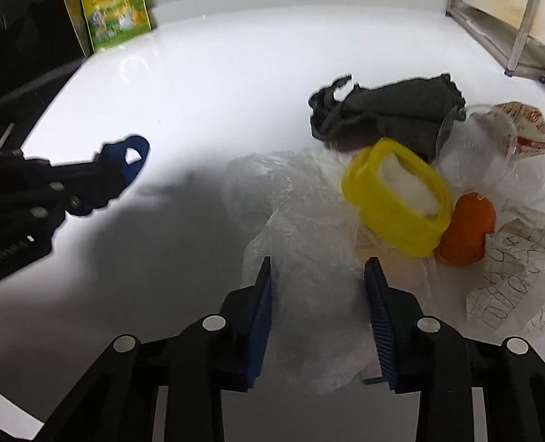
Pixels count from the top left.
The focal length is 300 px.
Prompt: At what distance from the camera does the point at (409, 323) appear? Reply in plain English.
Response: Around 76mm.

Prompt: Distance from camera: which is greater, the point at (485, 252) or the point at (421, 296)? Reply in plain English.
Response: Farther: the point at (421, 296)

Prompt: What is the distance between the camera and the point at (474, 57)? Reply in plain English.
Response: About 290mm.

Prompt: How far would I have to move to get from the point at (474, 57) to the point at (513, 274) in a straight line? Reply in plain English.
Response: I get 336mm.

